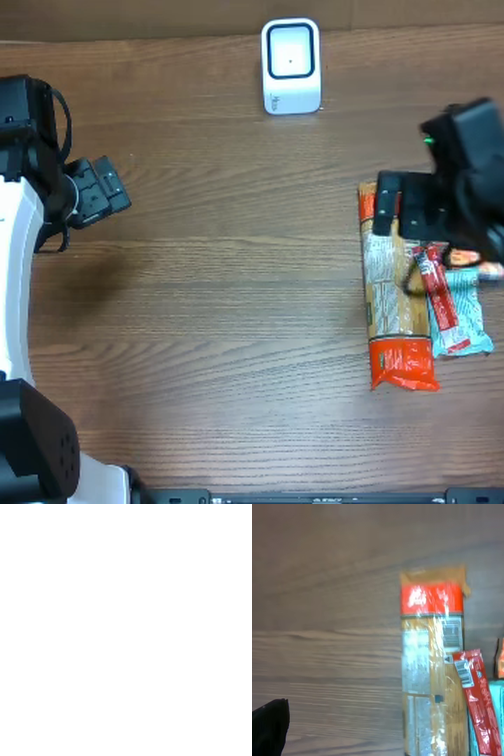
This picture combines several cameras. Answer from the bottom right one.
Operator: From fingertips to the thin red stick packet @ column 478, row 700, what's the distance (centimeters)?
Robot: My estimate: 20.1 centimeters.
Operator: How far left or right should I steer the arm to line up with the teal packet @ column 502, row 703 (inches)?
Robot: 4.7 inches to the right or so.
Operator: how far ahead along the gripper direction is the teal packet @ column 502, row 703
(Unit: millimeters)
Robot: Around 136 millimeters forward.
